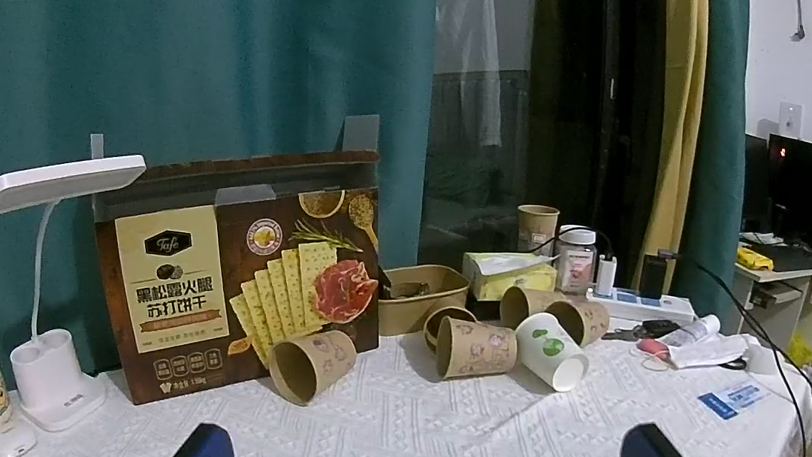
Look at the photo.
Straight-line distance, the brown cup at (303, 365) to the white paper cup at (549, 352): 28 cm.
The true width of the white paper cup at (549, 352) is 6 cm.
The estimated length of the white paper cup at (549, 352) is 10 cm.
